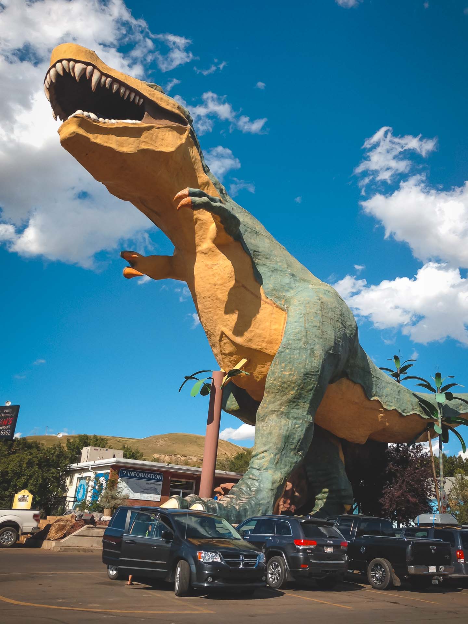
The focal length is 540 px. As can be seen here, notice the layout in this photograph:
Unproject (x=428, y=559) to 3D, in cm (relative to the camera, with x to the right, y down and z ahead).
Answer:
(287, 367, 806)

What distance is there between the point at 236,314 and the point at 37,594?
6.30 meters

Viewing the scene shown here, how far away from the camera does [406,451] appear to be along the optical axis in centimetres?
1659

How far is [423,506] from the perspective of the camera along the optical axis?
52.7 feet

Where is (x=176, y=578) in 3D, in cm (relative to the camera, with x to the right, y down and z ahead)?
(-65, 303, 621)

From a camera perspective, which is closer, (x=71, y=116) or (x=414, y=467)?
(x=71, y=116)

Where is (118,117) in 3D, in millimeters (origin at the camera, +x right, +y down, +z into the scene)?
(-2154, -3610, 10125)

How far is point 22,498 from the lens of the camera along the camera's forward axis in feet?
54.0

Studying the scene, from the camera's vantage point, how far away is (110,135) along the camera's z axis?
30.3 feet

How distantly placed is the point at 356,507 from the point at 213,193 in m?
11.0

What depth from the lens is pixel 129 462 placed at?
2192cm

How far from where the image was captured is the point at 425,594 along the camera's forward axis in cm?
820

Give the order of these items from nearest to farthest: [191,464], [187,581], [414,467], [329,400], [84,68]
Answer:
[187,581]
[84,68]
[329,400]
[414,467]
[191,464]

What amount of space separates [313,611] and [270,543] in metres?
1.90

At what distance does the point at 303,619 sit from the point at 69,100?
28.2 ft

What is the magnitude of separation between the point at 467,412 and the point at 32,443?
27410 mm

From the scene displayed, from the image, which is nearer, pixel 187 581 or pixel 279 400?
pixel 187 581

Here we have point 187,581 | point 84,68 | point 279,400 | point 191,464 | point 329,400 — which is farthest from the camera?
point 191,464

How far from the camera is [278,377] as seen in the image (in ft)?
34.3

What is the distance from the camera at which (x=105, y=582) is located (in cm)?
710

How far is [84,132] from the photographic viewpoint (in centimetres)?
902

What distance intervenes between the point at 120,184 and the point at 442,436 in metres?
11.1

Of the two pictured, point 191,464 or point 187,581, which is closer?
point 187,581
